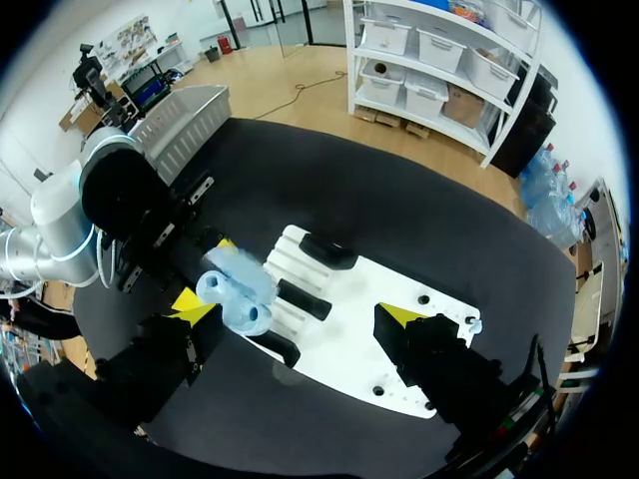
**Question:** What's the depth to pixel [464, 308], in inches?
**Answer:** 8.0 inches

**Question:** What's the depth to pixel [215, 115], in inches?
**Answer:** 14.8 inches

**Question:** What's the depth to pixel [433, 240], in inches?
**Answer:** 9.9 inches

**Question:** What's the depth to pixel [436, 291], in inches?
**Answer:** 8.6 inches

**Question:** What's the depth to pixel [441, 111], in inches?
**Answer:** 44.8 inches

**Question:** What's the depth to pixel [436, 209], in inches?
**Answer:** 10.6 inches

